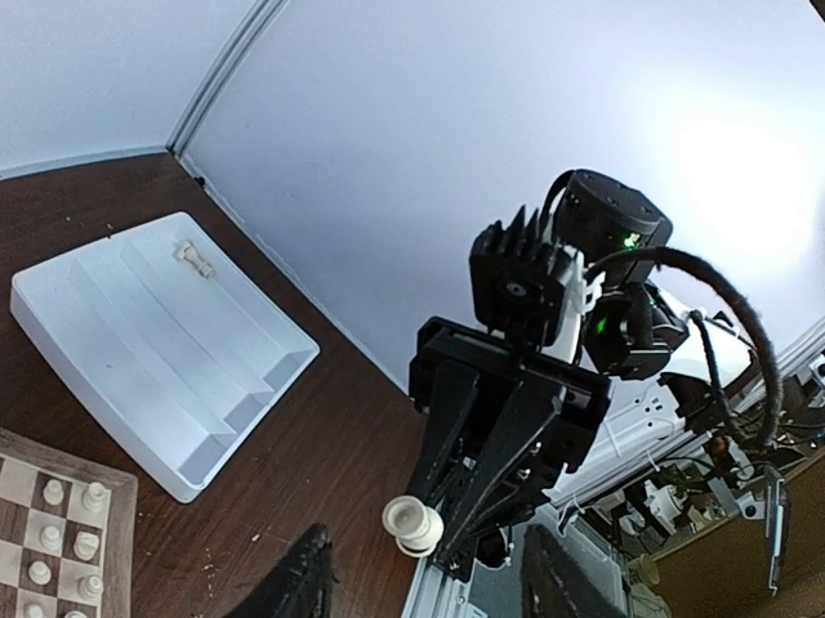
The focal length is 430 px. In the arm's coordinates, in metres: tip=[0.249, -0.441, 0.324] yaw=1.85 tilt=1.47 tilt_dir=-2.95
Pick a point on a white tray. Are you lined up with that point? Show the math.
White tray: at (178, 357)
Spot straight below the gripper: below the picture
Offset right in the picture ≈ -0.100 m
Offset up in the picture ≈ 0.283 m
Picture right, in the arm's axes = (cos(yaw), sin(yaw)) = (cos(1.85), sin(1.85)) = (-0.276, 0.961)
Picture up, in the arm's axes = (-sin(yaw), cos(yaw)) = (-0.961, -0.276)
Move = offset right × picture right + offset up × picture up = -0.100 × (-0.276, 0.961) + 0.283 × (-0.961, -0.276) = (-0.244, -0.174) m
New position = tip + move = (0.249, -0.441) + (-0.244, -0.174) = (0.005, -0.615) m
Distance to move = √((-0.244)² + (-0.174)²) = 0.300 m
Lined up (within 0.02 m)? 0.300 ≥ 0.02, so no
